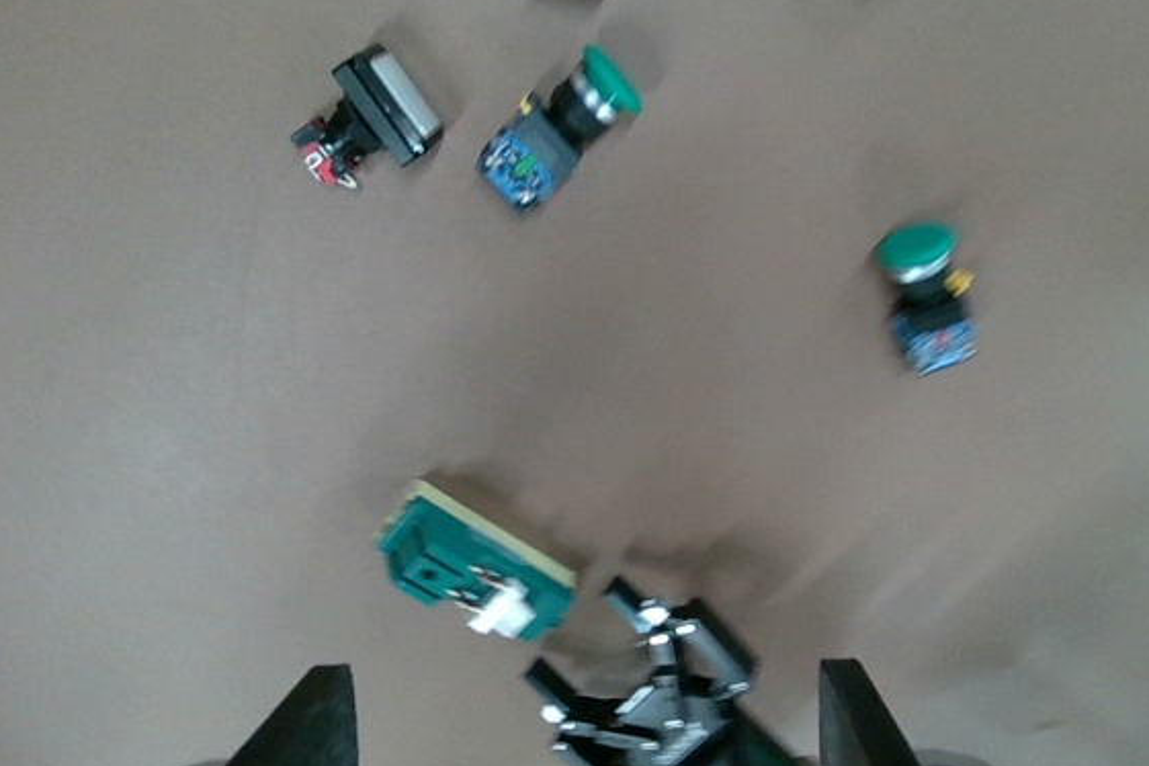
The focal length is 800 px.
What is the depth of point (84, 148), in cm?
37.9
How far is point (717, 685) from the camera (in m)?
0.45
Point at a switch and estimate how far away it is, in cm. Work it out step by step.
Position in the image: (478, 562)
Endpoints: (389, 520), (560, 624)
Span in pixels = sqrt((560 - 389)^2 + (624 - 520)^2) = 200 px
True span: about 12.4 cm
Depth = focal length * true span / span in pixels = 800 * 12.4 / 200 = 49.6 cm
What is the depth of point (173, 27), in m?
0.36
